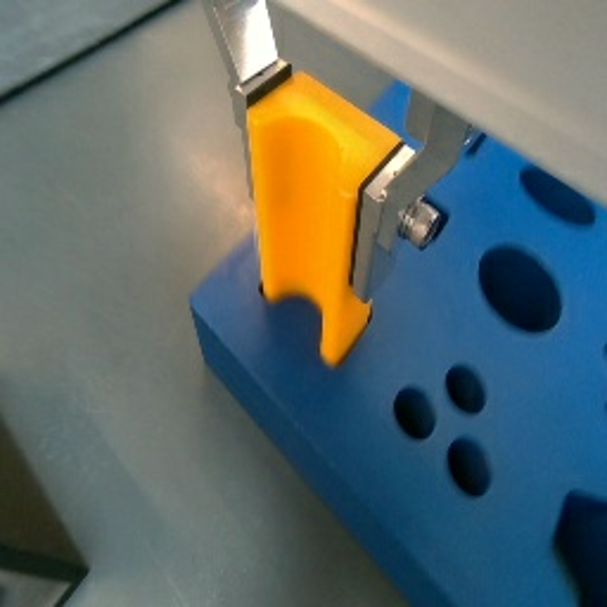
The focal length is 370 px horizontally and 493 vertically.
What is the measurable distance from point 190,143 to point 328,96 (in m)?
0.19

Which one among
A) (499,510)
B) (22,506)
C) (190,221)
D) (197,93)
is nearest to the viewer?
(499,510)

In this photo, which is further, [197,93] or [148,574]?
[197,93]

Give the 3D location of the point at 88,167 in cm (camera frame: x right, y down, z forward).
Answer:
(-16.0, -7.9, 28.2)

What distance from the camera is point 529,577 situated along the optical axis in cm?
13.1

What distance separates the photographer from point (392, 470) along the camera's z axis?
150 mm

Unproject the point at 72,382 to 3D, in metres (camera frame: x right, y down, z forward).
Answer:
(-0.128, 0.034, 0.209)

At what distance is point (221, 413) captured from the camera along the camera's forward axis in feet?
0.67

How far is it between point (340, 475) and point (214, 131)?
0.24 meters

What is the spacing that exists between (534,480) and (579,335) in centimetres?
6.6

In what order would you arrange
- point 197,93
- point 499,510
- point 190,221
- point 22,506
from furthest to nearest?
point 197,93 > point 190,221 > point 22,506 > point 499,510

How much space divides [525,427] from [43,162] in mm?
342

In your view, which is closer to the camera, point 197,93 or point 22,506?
point 22,506

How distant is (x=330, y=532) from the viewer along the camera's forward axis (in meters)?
0.18

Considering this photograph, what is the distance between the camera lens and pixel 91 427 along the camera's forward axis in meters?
0.20

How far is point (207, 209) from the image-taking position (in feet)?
0.88

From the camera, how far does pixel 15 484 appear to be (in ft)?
0.60

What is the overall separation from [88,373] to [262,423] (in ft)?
0.34

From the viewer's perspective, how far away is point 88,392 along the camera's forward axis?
207 millimetres

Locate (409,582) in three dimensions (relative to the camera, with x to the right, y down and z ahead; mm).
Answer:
(47, 87, 152)

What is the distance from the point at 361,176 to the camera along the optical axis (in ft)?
0.40

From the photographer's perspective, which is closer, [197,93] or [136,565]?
[136,565]

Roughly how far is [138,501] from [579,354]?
0.734ft
